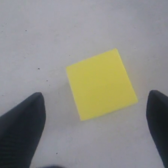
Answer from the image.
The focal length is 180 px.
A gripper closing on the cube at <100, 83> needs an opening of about 6cm.
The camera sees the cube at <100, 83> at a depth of 19cm.
